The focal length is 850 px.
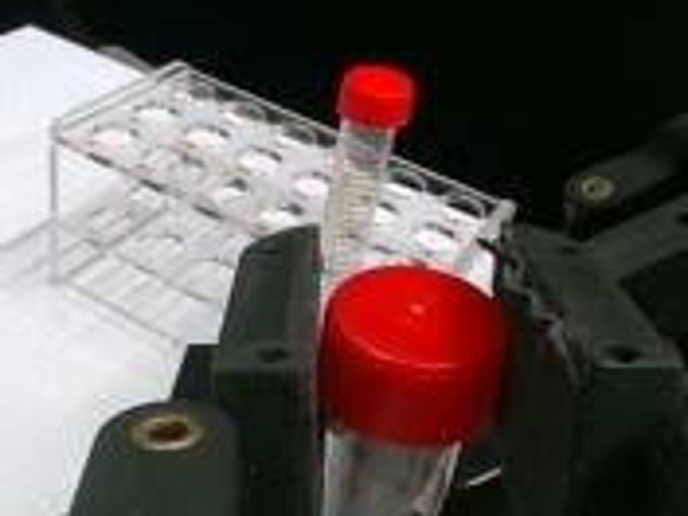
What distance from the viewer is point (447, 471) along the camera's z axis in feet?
0.37

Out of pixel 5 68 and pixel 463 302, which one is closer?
pixel 463 302

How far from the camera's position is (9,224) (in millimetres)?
366

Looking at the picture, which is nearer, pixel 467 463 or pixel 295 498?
pixel 295 498

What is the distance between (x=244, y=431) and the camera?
0.245 feet

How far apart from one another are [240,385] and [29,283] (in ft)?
0.95

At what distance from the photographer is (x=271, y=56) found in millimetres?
1151

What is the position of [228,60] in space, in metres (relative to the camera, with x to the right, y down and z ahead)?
(-0.164, -0.279, 1.204)

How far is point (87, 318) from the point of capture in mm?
329

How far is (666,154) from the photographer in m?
0.15

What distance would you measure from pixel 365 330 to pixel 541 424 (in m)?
0.02

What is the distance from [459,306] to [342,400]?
17 millimetres

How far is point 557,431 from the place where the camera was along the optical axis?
7.8cm

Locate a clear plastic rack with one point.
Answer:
[263, 185]

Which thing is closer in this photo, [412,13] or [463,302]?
[463,302]

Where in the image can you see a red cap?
(408,353)

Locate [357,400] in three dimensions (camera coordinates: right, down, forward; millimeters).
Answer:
(1, 16, 94)

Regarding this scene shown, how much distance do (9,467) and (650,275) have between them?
21.6 centimetres

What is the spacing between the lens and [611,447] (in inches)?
2.93
